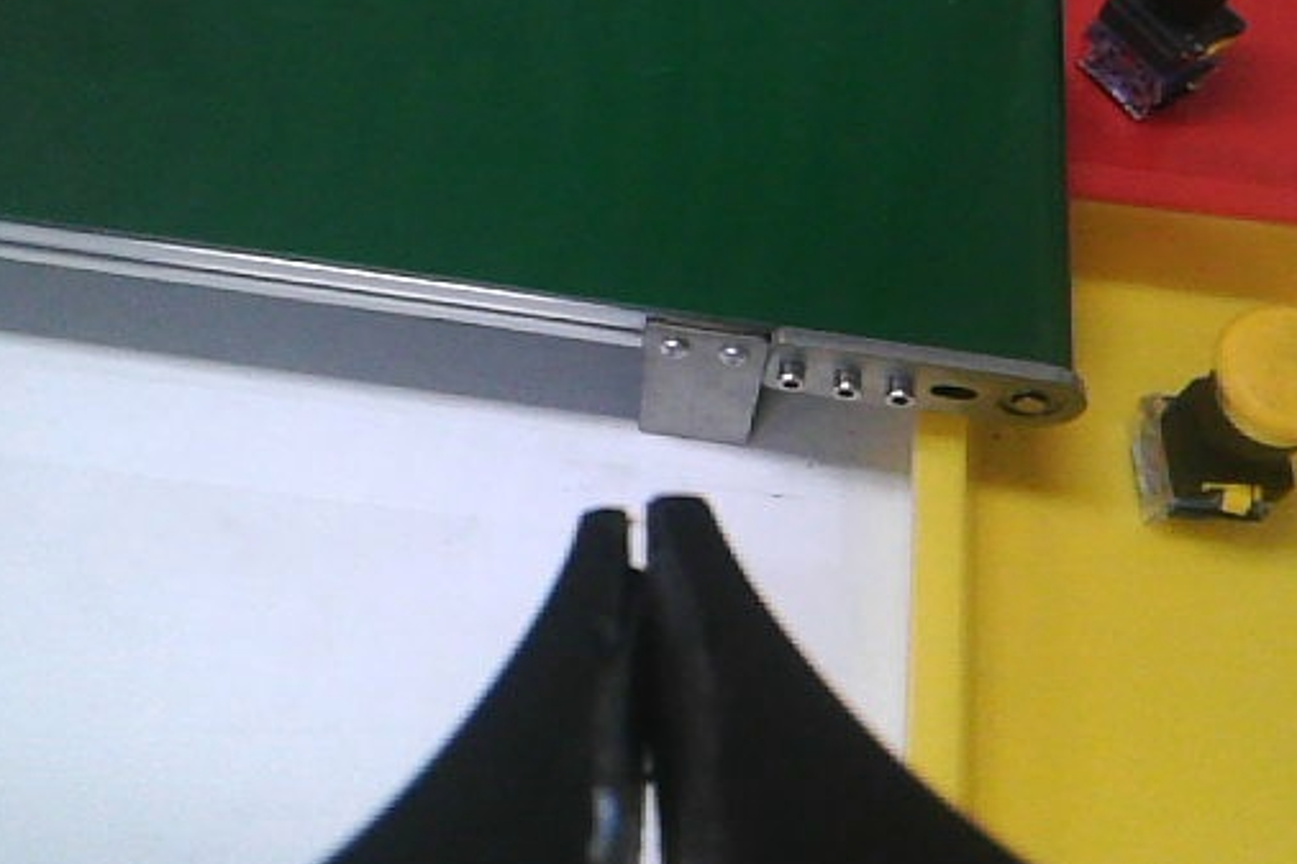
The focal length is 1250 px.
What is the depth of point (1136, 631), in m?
0.349
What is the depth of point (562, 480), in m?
0.377
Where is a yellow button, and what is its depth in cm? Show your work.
Location: (1293, 378)
Endpoints: (1294, 308), (1294, 447)
Apparent span = 447 - 308 = 139 px
Actual span: about 3.6 cm
Distance = focal length * actual span / apparent span = 1250 * 3.6 / 139 = 32.4 cm
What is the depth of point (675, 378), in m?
0.348
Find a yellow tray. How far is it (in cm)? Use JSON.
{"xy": [1195, 711], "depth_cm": 33.7}
